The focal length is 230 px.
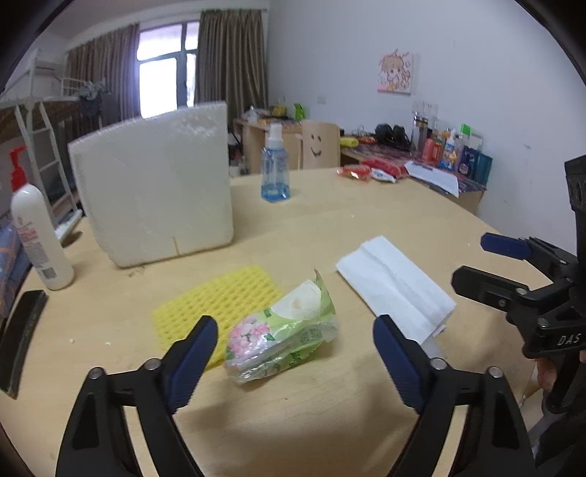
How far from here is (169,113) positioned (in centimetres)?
15.0

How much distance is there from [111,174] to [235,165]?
2.612m

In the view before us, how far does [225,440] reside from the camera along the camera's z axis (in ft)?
0.324

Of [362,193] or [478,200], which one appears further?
[478,200]

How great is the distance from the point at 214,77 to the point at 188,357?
368.4 cm

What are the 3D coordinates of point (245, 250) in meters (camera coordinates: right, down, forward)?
(-0.057, -0.005, 0.255)

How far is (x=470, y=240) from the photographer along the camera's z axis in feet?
0.999

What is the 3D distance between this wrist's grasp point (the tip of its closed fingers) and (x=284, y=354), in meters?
0.027

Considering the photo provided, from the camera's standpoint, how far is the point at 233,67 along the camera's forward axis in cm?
239.1

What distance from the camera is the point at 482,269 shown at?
0.241m

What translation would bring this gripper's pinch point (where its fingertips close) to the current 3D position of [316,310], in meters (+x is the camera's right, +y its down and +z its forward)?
(0.014, -0.001, 0.005)

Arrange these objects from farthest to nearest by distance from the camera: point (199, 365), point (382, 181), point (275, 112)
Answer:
point (275, 112) → point (382, 181) → point (199, 365)

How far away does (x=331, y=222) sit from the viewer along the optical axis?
1.039 ft

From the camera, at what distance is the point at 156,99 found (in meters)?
2.326

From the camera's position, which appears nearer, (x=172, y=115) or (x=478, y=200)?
(x=172, y=115)

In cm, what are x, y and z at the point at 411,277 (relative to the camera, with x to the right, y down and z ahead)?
(10.4, 2.0, 18.3)

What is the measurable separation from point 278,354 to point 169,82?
3.912m

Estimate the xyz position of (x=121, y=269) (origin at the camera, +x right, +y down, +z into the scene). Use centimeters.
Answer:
(-21.3, 1.7, 21.6)

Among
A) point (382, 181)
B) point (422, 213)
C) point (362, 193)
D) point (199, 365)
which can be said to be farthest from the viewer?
point (382, 181)

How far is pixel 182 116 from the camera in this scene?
0.157 m

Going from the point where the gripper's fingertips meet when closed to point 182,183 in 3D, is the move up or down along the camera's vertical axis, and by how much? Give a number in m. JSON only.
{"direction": "up", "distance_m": 0.105}

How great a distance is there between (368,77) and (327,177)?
4.462ft

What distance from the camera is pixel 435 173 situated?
2.196 feet

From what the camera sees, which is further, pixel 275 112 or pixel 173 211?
pixel 275 112

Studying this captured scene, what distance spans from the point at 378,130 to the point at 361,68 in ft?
2.266

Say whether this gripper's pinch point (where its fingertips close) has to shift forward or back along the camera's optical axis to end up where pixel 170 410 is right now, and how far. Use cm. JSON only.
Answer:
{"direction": "back", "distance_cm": 7.9}

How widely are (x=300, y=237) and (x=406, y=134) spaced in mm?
1271
